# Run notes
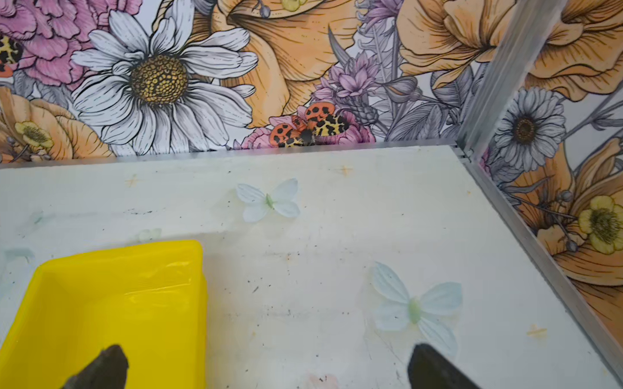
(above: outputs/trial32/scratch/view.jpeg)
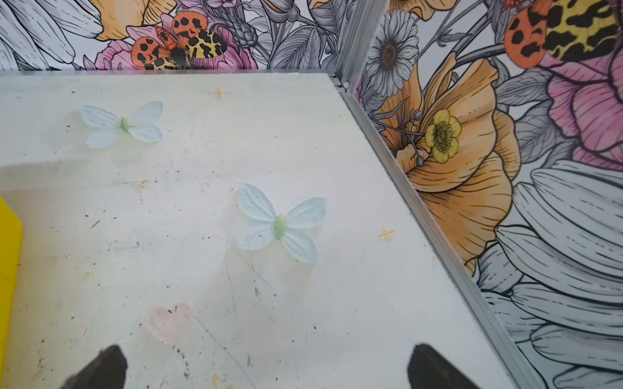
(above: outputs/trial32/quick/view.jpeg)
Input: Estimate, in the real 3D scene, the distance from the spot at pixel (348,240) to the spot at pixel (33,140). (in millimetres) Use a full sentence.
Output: The spot at pixel (348,240) and the spot at pixel (33,140) are 385 millimeters apart.
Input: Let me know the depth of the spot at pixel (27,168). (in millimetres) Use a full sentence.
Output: The photo places the spot at pixel (27,168) at a depth of 273 millimeters.
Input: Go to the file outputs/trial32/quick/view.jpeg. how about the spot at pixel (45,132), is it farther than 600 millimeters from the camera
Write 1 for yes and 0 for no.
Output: 0
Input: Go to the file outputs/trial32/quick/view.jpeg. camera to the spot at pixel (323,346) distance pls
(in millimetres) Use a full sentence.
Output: Measured from the camera, the spot at pixel (323,346) is 254 millimeters away.
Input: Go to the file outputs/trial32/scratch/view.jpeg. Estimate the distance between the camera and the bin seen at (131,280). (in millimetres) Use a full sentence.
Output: In camera coordinates, the bin seen at (131,280) has a depth of 310 millimeters.
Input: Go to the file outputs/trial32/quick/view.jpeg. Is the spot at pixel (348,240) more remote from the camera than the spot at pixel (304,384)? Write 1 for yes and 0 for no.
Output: 1
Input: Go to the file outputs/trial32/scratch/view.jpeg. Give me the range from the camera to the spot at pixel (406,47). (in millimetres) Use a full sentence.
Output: The spot at pixel (406,47) appears at a camera distance of 490 millimeters.
